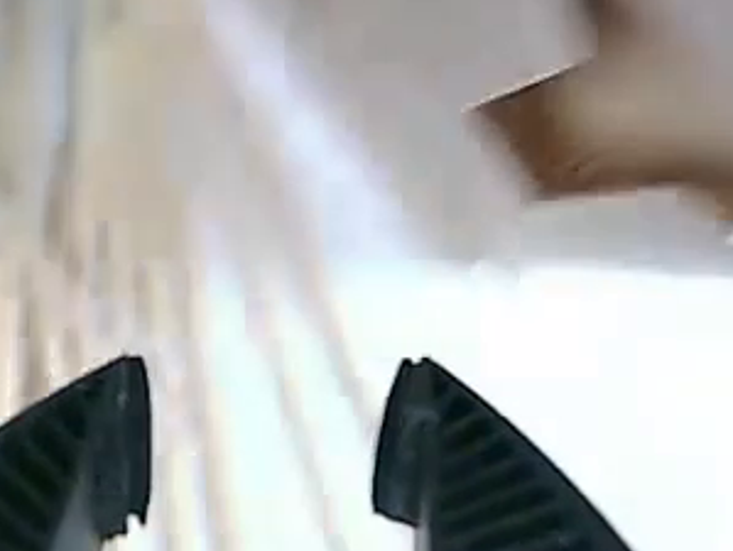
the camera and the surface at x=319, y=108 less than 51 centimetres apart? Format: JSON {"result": true}
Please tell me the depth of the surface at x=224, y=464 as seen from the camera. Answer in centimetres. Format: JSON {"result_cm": 25.2}
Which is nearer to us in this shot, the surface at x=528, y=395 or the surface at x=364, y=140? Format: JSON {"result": "surface at x=364, y=140"}
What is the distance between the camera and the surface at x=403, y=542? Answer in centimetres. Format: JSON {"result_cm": 26.4}
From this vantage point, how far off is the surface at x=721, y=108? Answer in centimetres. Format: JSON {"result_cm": 13.8}
